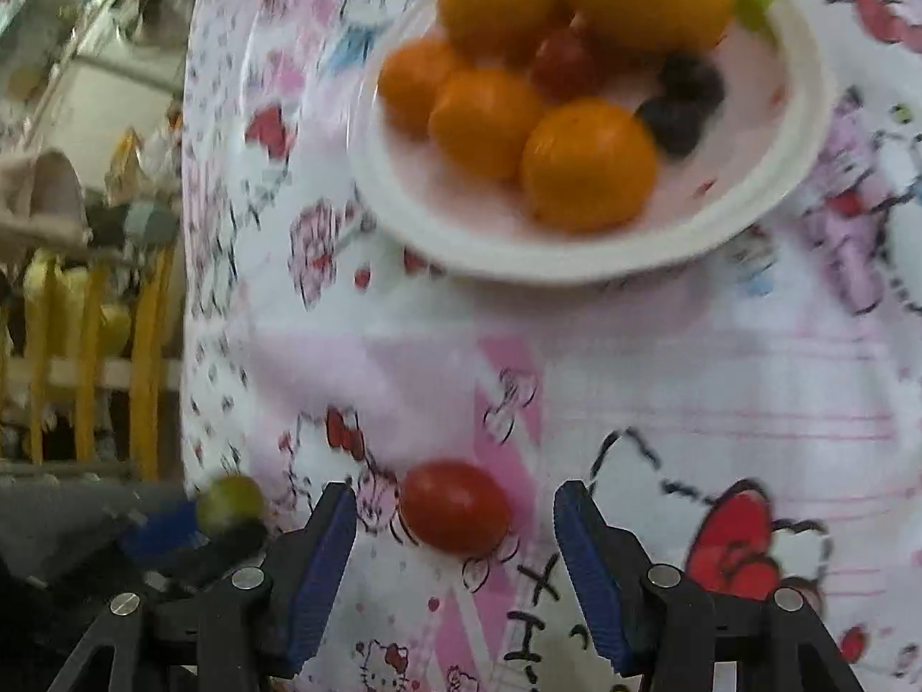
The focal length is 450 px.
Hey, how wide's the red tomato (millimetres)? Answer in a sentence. The width across the red tomato works out to 41 millimeters.
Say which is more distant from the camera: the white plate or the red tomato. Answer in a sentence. Seen from the camera, of the white plate and the red tomato the further one is the red tomato.
